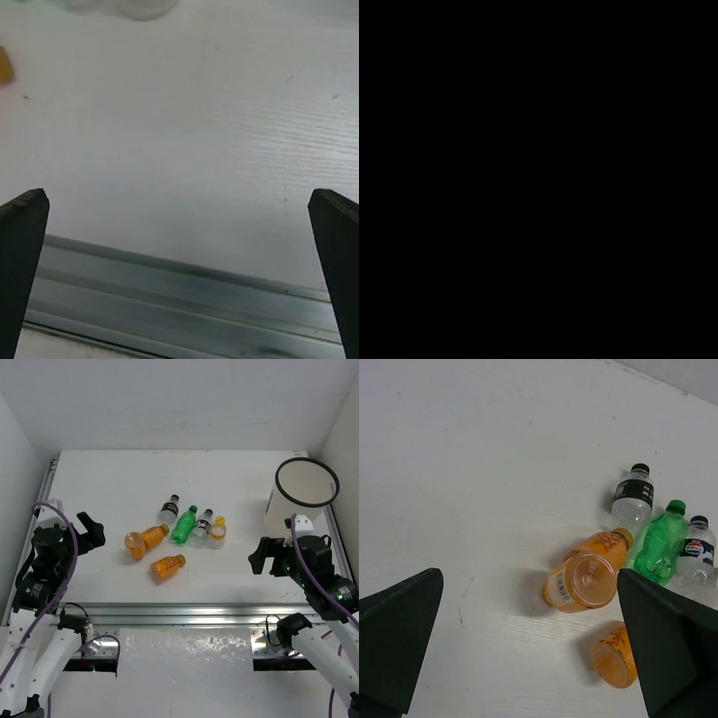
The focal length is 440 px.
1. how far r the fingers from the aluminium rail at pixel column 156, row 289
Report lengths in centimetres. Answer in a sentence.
The aluminium rail at pixel column 156, row 289 sits 23.1 cm from the gripper's fingertips.
